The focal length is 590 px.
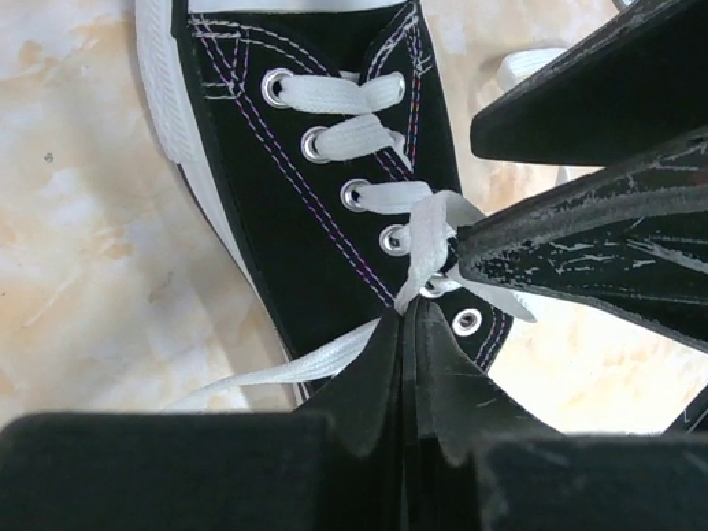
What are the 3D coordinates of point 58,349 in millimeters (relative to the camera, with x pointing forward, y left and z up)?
(166, 78, -22)

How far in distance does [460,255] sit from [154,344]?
0.101m

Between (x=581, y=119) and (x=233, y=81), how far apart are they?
84mm

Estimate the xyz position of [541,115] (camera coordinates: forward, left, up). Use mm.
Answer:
(128, -42, 34)

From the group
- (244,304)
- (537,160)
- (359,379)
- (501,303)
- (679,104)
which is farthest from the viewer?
(244,304)

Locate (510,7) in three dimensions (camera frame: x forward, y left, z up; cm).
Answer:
(24.1, -6.6, 11.0)

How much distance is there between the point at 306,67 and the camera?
14.8 cm

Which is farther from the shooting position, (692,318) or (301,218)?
(301,218)

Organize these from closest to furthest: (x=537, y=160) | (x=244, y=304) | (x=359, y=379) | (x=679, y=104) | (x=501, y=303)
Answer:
(x=359, y=379) < (x=679, y=104) < (x=537, y=160) < (x=501, y=303) < (x=244, y=304)

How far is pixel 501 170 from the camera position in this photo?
0.247 metres

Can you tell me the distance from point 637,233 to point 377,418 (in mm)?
57

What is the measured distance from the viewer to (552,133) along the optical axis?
131 millimetres

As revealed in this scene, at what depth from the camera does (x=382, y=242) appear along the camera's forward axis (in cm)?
16.5

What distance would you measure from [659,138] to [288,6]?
3.73 inches

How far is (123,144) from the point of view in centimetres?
16.9

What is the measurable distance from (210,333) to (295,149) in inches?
2.61

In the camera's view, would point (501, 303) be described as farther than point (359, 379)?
Yes

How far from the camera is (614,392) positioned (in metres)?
0.304

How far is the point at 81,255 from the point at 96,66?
0.051 m

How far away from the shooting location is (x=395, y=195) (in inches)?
6.24

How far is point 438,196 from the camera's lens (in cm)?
12.4

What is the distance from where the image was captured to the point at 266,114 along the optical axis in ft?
0.494

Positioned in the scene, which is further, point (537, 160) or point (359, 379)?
point (537, 160)
